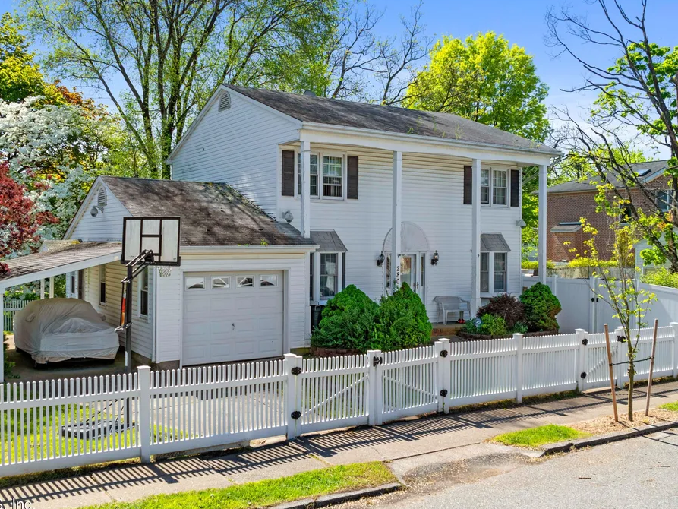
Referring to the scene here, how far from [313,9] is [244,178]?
1291 centimetres

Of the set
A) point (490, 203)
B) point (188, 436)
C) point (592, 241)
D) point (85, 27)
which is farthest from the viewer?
point (85, 27)

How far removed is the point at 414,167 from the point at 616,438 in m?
11.1

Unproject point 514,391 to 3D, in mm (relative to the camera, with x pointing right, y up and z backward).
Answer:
(3254, -2547, -11724)

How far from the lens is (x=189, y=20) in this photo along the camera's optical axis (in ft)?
88.8

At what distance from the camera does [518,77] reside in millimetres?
34199

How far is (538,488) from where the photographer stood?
7708 mm

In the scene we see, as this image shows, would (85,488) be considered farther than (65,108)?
No

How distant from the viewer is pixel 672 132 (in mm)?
21616

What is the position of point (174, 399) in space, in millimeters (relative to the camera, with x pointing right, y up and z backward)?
(-2230, -1956, -8354)

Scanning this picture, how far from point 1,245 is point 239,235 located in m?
5.27

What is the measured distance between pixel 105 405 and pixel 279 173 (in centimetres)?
999

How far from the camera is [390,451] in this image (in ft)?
29.1

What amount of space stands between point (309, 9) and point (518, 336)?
20.8 m

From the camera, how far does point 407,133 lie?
1817 cm

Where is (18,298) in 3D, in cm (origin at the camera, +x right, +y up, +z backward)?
(-1140, -158, -2176)

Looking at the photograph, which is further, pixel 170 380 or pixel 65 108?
pixel 65 108

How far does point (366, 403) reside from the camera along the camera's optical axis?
1002 cm

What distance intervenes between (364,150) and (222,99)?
4912mm

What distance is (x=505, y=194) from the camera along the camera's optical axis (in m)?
21.5

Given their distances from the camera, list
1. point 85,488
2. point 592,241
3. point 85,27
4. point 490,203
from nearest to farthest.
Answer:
point 85,488
point 592,241
point 490,203
point 85,27

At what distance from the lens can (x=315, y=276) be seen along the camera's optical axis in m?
17.2

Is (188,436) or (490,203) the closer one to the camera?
(188,436)
